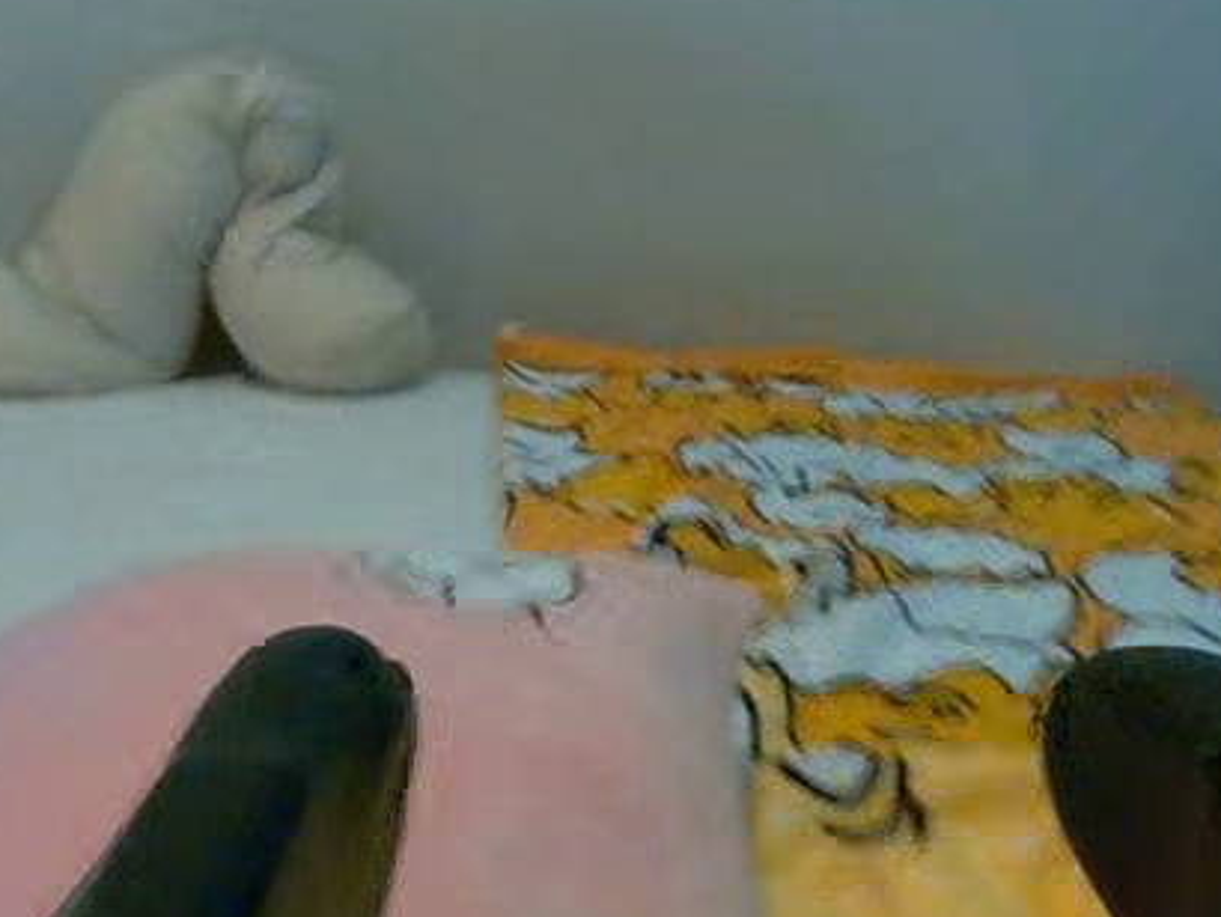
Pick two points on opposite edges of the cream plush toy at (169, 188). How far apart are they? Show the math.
True span ≈ 27.5 cm
Opposite edges: (168, 76), (173, 377)
Apparent span = √((173 − 168)² + (377 − 76)²) = 301 px
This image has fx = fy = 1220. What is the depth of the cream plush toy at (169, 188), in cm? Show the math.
Depth = focal length × true span ÷ apparent span = 1220 × 27.5 ÷ 301 = 111.5 cm
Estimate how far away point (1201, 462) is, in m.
1.041
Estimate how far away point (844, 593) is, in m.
0.705
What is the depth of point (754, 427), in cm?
108.8
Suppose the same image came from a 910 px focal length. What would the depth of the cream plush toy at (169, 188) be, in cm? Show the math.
Depth = focal length × true span ÷ apparent span = 910 × 27.5 ÷ 301 = 83.1 cm
